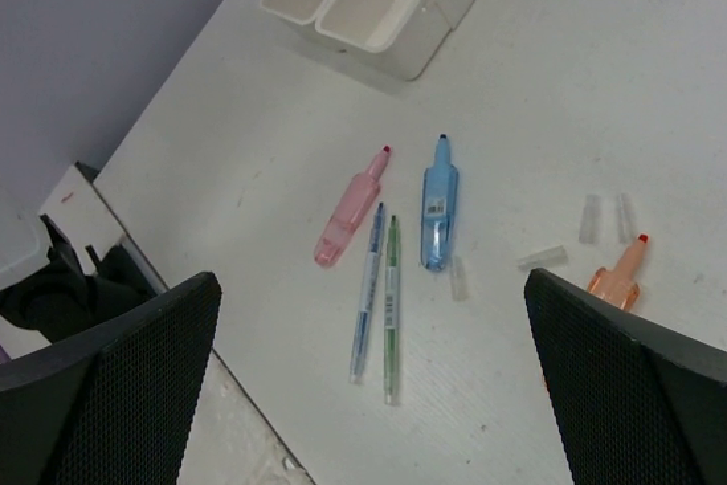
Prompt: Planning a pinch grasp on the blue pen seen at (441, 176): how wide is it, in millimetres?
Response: ~24 mm

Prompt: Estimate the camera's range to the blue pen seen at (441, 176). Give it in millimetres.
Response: ~406 mm

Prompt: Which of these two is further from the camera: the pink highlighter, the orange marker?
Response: The pink highlighter

